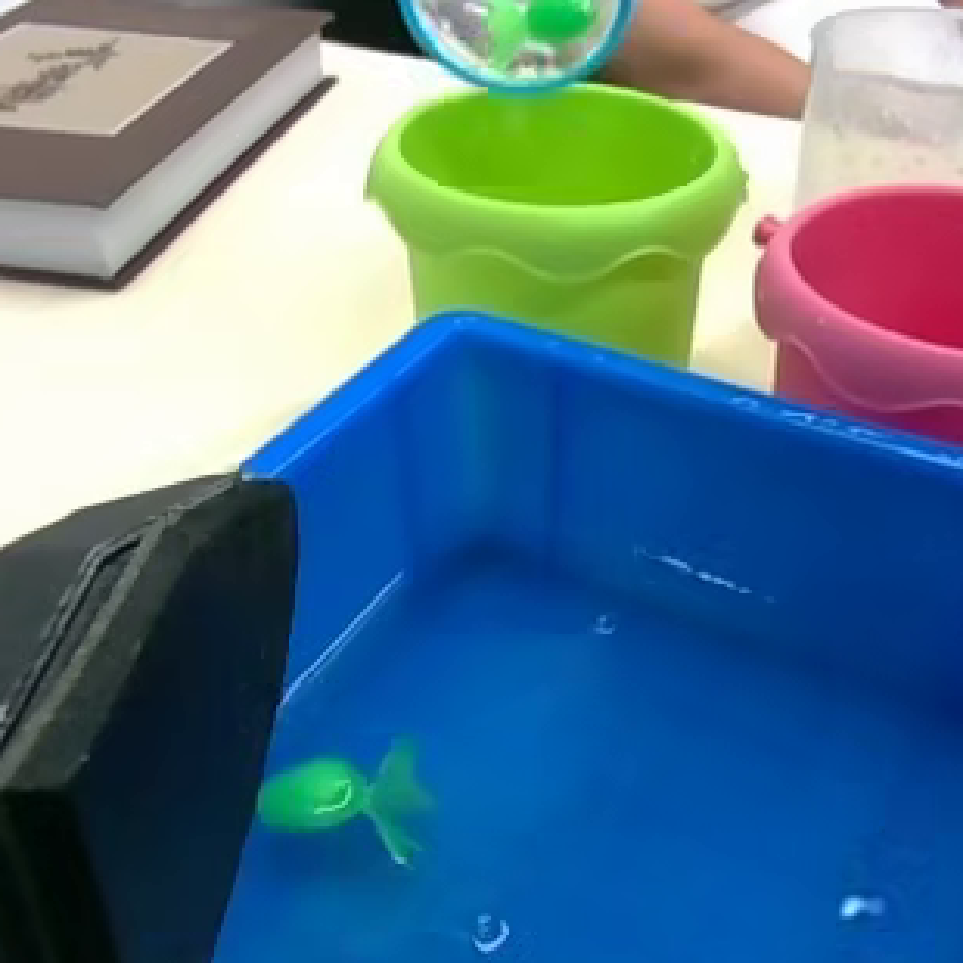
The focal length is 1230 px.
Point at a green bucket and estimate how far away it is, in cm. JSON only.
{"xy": [607, 172], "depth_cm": 41.2}
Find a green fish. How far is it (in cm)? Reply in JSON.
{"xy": [321, 793], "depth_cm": 25.8}
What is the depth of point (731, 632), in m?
0.310
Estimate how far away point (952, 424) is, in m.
0.282
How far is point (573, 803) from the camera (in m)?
0.274
